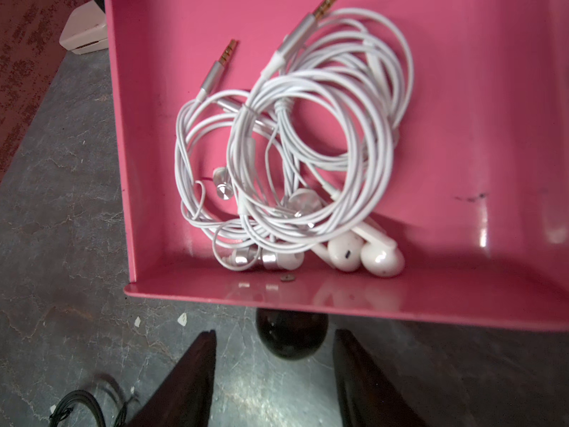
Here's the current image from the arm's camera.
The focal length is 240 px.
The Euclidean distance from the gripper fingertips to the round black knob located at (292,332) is 10 millimeters.
